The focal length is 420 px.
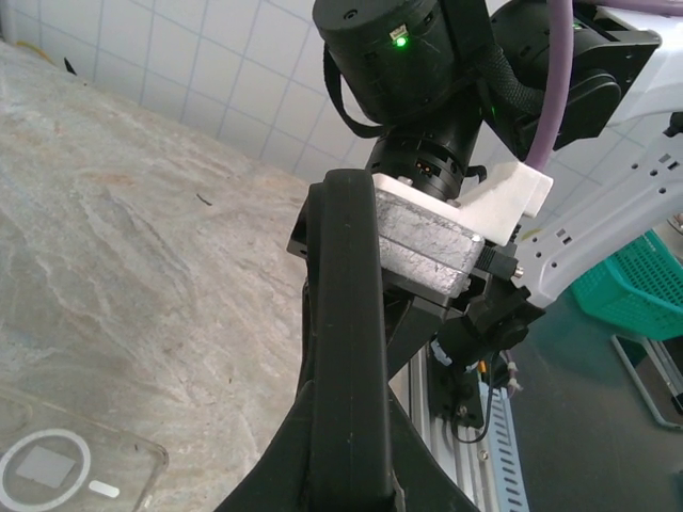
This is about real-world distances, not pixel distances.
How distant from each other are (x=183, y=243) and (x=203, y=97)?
32.2 centimetres

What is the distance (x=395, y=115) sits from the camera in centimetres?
21.0

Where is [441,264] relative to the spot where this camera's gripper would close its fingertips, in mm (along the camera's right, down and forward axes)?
(32, -31, 43)

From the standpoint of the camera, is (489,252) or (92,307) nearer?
(489,252)

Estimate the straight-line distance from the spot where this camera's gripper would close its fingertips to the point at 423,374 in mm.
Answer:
428

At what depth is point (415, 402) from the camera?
0.464 meters

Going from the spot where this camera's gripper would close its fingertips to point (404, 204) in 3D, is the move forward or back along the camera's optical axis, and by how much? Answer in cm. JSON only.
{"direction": "forward", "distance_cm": 4.2}

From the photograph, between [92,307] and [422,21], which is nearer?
[422,21]

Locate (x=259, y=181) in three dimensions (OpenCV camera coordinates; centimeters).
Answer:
(-12.1, -11.4, 62.8)

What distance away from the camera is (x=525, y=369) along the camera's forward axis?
0.594 meters

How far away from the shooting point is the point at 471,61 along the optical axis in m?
0.206

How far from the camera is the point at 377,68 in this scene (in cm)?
18.8

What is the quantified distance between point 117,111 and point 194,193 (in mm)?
186

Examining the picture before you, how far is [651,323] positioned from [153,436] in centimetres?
83.6

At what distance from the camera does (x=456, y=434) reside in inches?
18.13

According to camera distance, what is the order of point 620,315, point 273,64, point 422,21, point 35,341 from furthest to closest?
point 620,315
point 273,64
point 35,341
point 422,21

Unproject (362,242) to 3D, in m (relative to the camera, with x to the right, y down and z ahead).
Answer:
(0.004, -0.003, 0.075)

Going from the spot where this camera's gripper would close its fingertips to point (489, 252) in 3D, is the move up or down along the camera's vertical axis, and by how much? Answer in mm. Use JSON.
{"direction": "up", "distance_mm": 35}

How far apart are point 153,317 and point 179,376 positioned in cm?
6.7

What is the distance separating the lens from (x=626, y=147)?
0.686 metres

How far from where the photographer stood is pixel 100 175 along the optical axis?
50.0 cm

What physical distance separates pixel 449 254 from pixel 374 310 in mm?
78

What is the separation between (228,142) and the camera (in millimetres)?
732

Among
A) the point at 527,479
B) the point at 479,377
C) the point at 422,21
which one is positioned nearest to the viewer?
the point at 422,21

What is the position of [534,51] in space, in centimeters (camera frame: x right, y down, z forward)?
(10.2, -10.9, 21.8)

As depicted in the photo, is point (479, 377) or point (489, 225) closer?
point (489, 225)

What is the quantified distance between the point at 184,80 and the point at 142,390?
517mm
